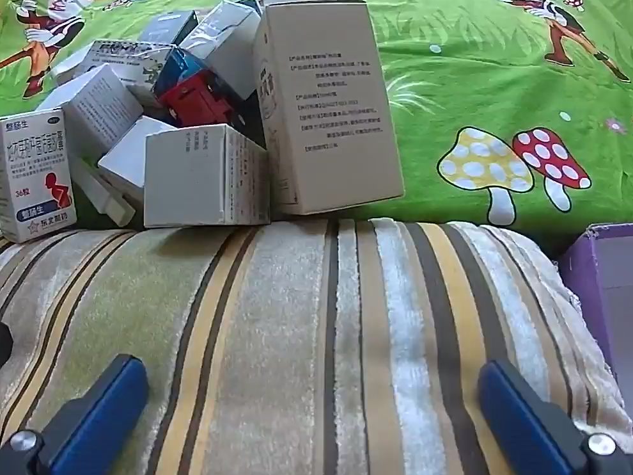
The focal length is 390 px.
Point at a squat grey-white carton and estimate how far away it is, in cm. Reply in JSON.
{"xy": [208, 176], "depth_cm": 15.1}
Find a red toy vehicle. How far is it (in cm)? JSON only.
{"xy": [201, 99], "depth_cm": 21.1}
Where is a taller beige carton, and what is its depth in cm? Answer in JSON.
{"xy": [329, 105], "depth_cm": 16.2}
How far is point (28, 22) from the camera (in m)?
0.340
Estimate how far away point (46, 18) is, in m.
0.359
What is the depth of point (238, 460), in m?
0.086
